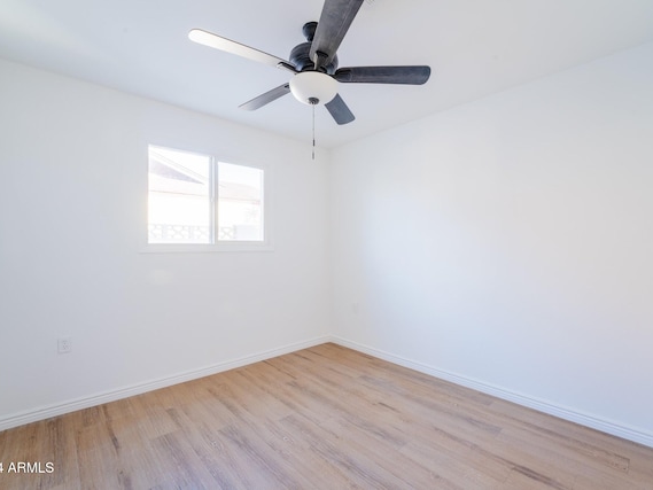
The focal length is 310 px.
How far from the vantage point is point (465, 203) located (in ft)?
9.18

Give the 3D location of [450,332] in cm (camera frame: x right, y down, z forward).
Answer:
(118, 83, 289)

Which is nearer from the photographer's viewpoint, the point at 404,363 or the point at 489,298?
the point at 489,298

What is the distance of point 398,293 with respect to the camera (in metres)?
3.36

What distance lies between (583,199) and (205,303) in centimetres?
332

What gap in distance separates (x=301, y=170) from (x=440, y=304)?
230 cm

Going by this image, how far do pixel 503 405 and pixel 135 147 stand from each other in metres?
3.75

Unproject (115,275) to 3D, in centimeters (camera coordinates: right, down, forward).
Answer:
(-176, 26, 267)

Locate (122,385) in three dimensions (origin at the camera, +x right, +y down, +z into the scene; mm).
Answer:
(-1703, 1173, 2674)

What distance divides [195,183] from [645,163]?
11.8ft

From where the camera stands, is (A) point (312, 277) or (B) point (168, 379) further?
(A) point (312, 277)

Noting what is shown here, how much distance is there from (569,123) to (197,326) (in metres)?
3.58

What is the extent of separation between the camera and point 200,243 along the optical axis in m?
3.14

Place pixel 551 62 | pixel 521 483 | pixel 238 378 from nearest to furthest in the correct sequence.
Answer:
pixel 521 483
pixel 551 62
pixel 238 378

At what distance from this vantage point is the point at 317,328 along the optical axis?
4.07 m

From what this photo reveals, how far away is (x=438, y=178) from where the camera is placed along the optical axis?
300 centimetres

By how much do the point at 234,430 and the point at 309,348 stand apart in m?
1.77

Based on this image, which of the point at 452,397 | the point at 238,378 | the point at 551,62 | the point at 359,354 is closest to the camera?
the point at 551,62

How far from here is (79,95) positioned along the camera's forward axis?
2532 millimetres

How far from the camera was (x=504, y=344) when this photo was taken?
2.54 meters

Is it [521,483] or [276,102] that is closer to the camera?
[521,483]

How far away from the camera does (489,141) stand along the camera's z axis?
8.64 feet

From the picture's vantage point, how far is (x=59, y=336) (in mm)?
2435
